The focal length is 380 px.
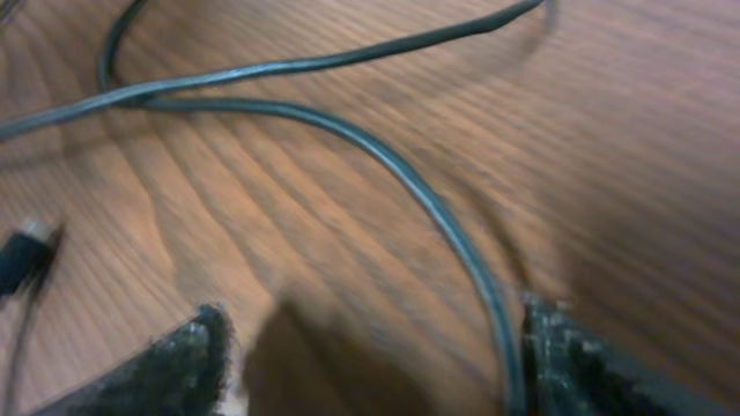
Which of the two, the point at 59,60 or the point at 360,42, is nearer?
the point at 360,42

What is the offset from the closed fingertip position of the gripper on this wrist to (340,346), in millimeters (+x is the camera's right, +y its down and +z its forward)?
(-7, 5, 11)

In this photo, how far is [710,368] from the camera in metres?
0.091

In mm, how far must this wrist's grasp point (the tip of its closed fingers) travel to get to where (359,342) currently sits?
12

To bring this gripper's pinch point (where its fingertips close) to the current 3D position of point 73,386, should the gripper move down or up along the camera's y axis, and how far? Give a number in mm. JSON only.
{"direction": "down", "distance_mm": 19}

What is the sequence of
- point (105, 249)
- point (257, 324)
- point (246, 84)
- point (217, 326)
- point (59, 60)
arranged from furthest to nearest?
point (59, 60), point (246, 84), point (105, 249), point (257, 324), point (217, 326)

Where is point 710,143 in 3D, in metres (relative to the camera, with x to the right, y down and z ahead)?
(0.111, -0.020, 0.120)

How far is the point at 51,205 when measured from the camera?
147mm

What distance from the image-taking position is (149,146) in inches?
6.12

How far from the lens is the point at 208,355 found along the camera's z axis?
0.082 meters

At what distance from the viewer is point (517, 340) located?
10.0cm

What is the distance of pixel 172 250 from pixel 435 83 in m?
0.116

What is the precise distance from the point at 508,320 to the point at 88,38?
0.812ft

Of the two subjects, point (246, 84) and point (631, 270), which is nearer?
point (631, 270)

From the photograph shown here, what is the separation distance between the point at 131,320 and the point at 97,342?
0.46 inches

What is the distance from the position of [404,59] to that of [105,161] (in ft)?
0.433

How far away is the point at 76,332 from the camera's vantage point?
120 mm

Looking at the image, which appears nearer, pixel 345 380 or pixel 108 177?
pixel 345 380

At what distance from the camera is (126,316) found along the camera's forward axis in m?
0.120

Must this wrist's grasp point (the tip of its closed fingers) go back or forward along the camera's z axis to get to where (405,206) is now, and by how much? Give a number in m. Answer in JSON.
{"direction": "forward", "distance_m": 0.030}

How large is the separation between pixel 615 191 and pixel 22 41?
302 millimetres

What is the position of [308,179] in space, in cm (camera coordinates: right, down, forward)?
(-2.1, -1.0, 13.5)

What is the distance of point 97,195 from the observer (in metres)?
0.146

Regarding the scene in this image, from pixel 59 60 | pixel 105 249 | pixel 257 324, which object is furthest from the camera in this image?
pixel 59 60

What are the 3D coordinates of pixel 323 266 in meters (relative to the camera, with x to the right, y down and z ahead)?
(-0.014, 0.019, 0.118)

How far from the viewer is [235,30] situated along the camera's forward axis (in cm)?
18.6
